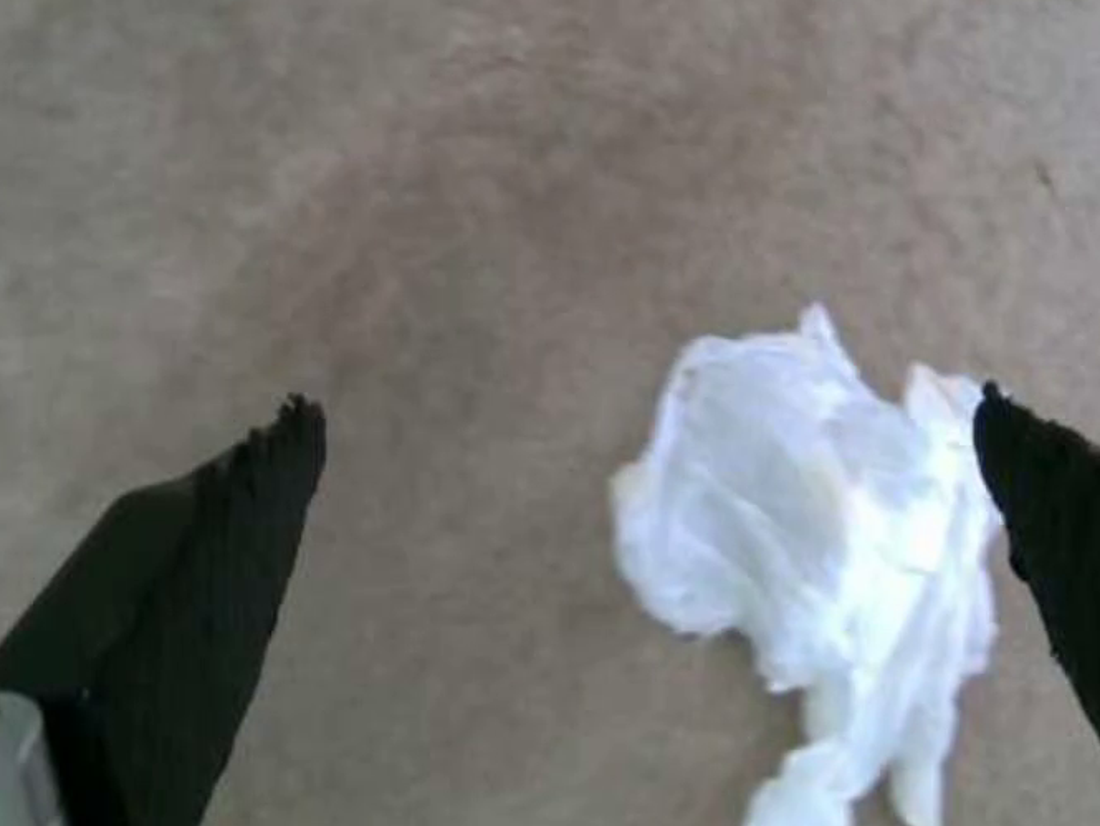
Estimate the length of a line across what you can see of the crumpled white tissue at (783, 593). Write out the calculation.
Actual size ≈ 8.3 cm
Edge pixels: (655, 619), (991, 552)
Size in the image = sqrt((991 - 655)^2 + (619 - 552)^2) = 343 px
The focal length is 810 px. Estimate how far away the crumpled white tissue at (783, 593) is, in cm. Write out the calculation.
Depth = focal length * actual size / size in the image = 810 * 8.3 / 343 = 19.6 cm
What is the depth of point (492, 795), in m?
0.20
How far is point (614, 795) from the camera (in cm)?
19.7
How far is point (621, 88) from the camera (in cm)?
25.0
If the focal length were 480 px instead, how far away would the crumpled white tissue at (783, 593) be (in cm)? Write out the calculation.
Depth = focal length * actual size / size in the image = 480 * 8.3 / 343 = 11.6 cm
